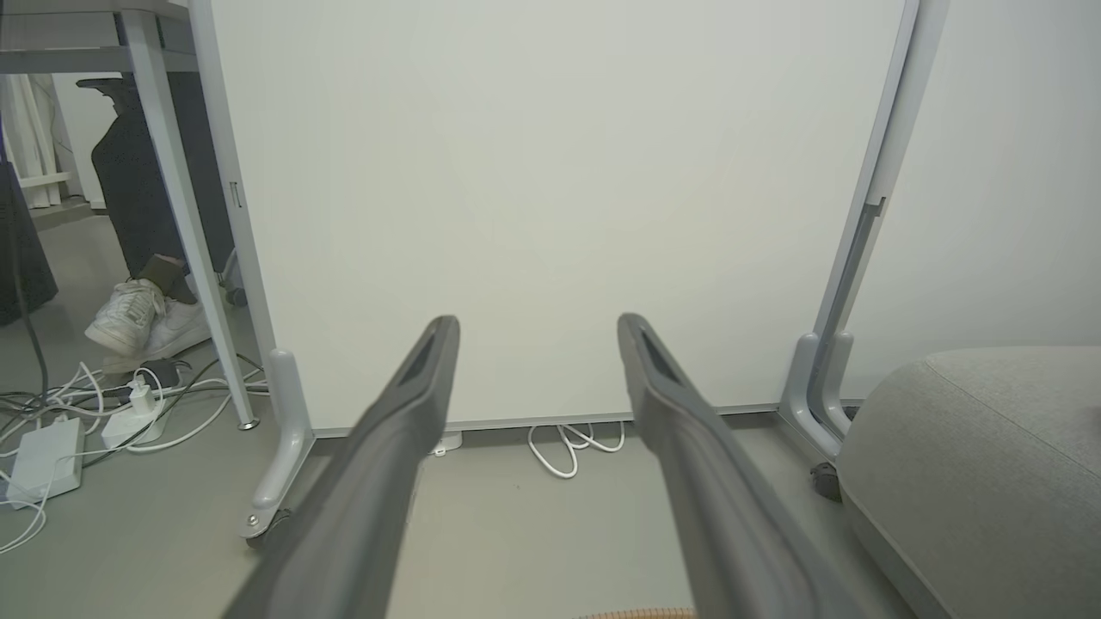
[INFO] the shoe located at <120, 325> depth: 92.6 cm
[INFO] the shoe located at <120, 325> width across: 12.1 cm
